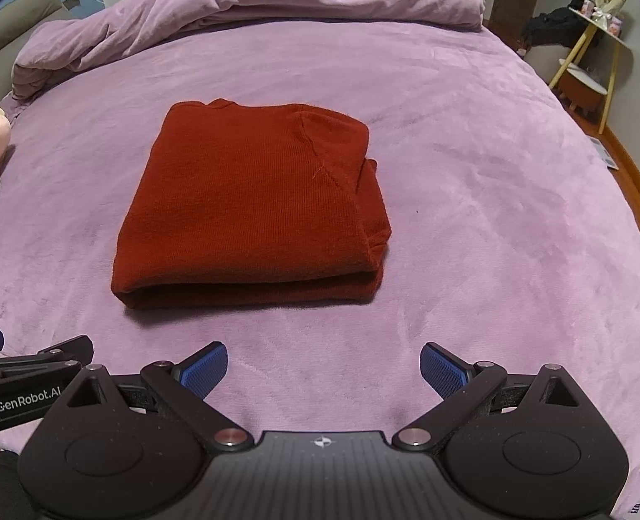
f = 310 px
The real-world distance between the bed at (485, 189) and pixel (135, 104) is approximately 58 cm.
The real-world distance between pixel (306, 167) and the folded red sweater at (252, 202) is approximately 6 cm.
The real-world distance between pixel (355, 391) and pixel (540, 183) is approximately 33 cm.
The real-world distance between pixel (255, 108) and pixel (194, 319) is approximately 25 cm.
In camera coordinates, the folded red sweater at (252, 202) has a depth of 24 cm.
